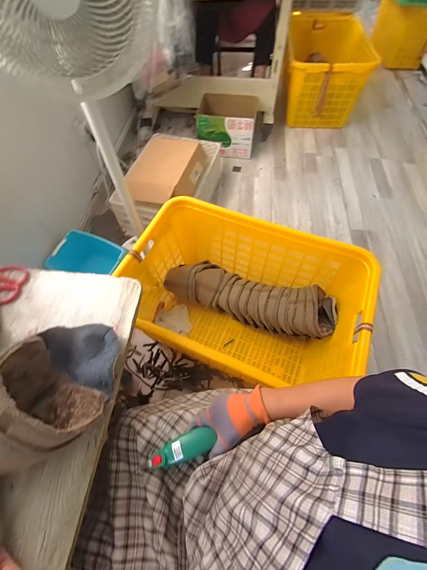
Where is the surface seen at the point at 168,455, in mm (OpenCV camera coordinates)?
(-77, 293, 440)

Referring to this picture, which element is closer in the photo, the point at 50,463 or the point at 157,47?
the point at 50,463

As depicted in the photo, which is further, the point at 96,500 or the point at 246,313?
the point at 246,313

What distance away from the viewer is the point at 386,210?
1.481 m

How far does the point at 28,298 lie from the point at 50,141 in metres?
0.970

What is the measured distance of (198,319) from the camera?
3.729 ft

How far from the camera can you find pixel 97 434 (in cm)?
46.3

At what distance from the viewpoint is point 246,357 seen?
1.057 m

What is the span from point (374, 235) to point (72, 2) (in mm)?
1475

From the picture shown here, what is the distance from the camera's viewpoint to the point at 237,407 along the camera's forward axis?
17.23 inches

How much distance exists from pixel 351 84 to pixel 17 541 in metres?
2.443

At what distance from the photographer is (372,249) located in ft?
4.401

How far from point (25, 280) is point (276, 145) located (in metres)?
1.825

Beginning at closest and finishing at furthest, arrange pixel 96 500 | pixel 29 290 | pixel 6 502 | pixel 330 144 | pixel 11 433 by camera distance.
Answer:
pixel 11 433, pixel 6 502, pixel 96 500, pixel 29 290, pixel 330 144

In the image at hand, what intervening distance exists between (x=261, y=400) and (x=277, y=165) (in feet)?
5.523

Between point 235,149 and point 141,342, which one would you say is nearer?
point 141,342

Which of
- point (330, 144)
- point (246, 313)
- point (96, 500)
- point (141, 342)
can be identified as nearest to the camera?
point (96, 500)

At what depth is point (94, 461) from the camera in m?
0.449

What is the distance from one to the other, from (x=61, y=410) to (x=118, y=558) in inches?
10.67

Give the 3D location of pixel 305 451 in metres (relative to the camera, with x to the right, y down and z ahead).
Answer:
(0.101, 0.183, 0.282)

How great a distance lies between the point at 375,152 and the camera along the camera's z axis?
1764mm

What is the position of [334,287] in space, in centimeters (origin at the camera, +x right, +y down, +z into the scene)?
(44.8, 1.1, 95.2)

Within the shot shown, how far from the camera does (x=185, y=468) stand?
476 millimetres
